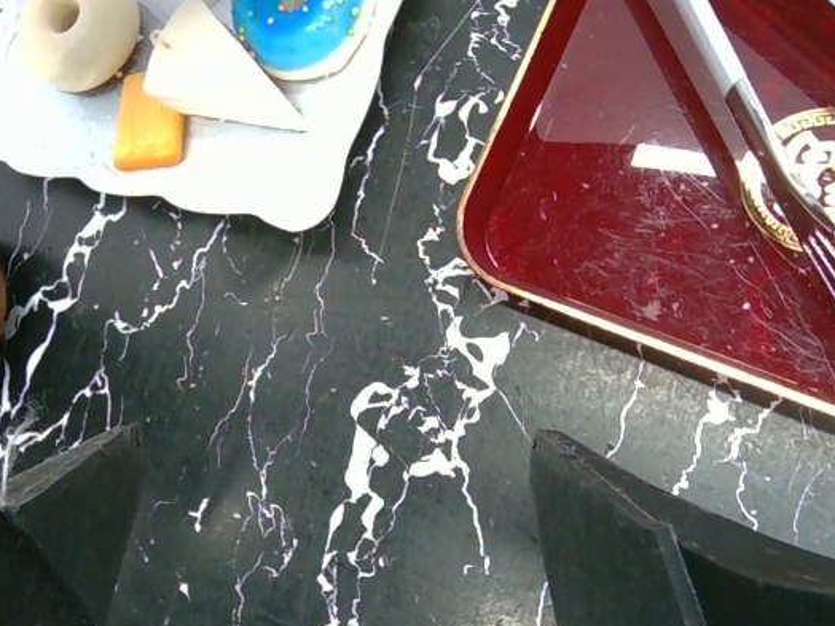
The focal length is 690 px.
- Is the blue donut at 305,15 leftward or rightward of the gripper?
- left
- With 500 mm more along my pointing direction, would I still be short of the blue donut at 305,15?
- no
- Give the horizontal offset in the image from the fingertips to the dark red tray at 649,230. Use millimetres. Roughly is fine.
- right 119 mm
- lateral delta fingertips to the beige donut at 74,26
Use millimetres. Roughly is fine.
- left 138 mm
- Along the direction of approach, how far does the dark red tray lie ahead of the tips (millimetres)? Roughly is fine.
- 129 mm
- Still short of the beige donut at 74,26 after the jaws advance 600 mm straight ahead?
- no
